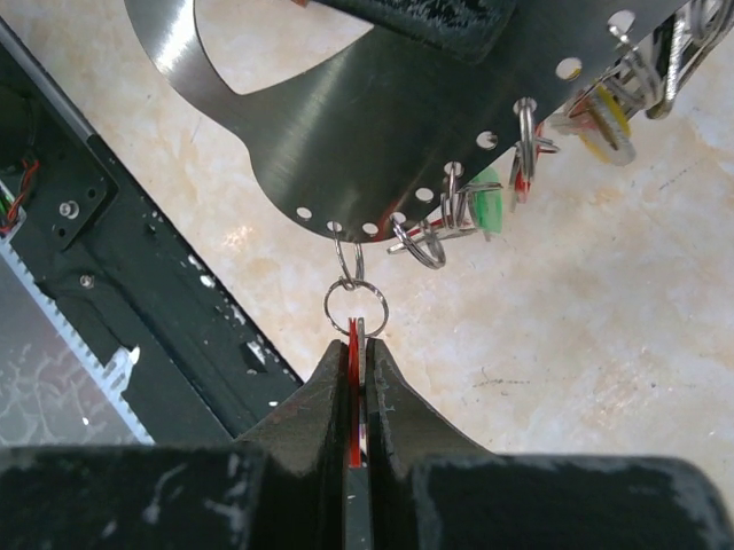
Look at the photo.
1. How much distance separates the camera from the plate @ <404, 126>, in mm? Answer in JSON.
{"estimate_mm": 102}
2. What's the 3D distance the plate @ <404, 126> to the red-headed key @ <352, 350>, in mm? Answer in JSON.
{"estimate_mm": 57}
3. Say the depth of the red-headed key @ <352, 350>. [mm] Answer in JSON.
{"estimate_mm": 128}
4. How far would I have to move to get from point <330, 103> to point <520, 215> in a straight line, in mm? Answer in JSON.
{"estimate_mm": 201}
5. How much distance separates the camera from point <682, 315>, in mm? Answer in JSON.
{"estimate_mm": 257}
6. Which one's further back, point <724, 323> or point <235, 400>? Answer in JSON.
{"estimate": "point <235, 400>"}
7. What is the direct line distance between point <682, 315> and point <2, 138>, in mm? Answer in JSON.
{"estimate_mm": 453}
